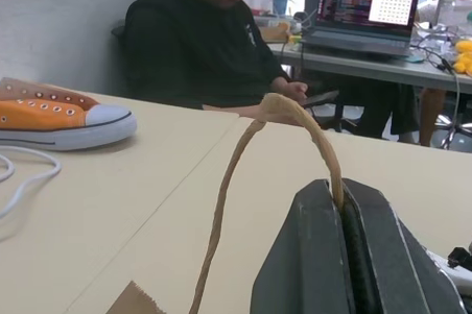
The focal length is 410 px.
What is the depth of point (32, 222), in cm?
40.3
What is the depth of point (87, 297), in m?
0.327
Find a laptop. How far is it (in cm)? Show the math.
Pixel: (367, 5)
Opposite edges: (318, 4), (415, 15)
Apparent size = sqrt((415 - 318)^2 + (15 - 4)^2) = 98 px
Actual size: about 30.7 cm
Distance from the camera = focal length * actual size / apparent size = 410 * 30.7 / 98 = 128.4 cm
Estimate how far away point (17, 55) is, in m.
0.724
